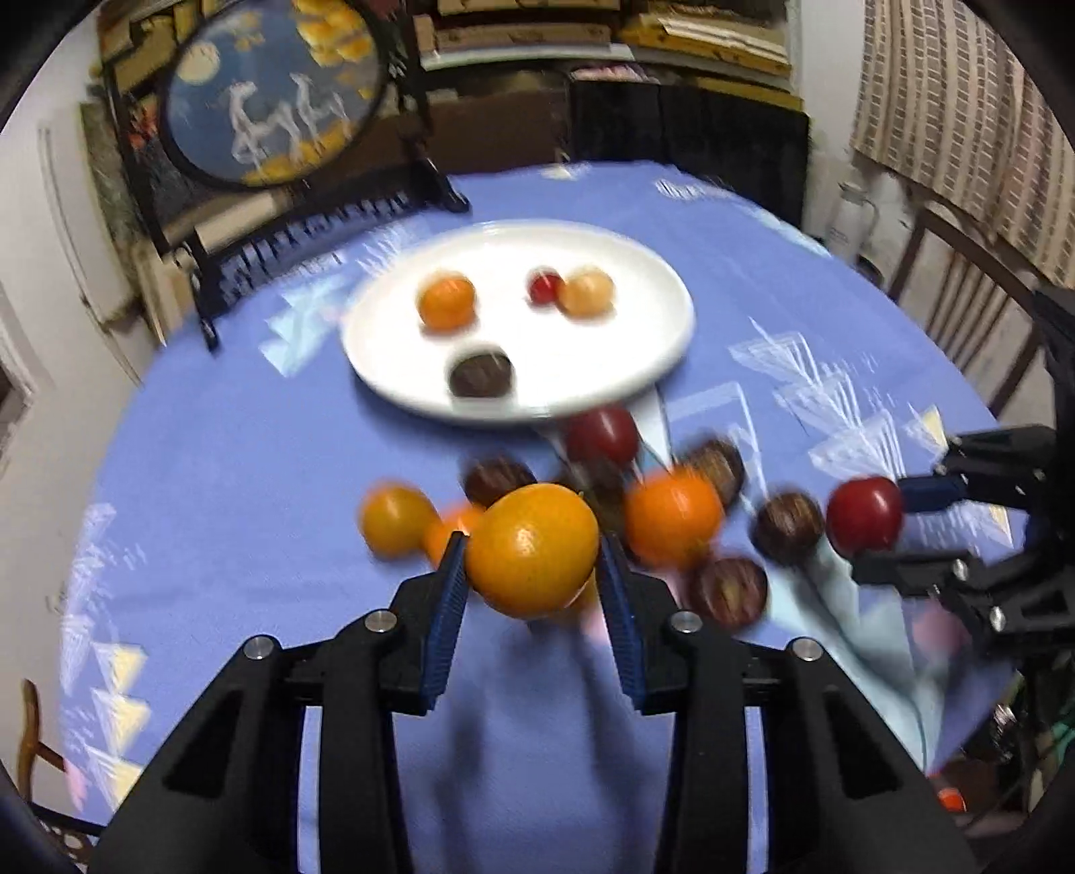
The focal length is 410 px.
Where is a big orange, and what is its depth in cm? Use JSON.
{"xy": [531, 553], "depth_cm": 9.9}
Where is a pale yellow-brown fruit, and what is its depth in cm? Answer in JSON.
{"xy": [588, 292], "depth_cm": 28.1}
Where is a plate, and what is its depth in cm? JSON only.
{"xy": [572, 365], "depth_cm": 26.9}
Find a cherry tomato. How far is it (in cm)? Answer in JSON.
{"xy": [864, 517], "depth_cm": 11.8}
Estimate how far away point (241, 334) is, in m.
0.360
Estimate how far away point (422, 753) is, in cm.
13.1
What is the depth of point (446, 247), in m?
0.354
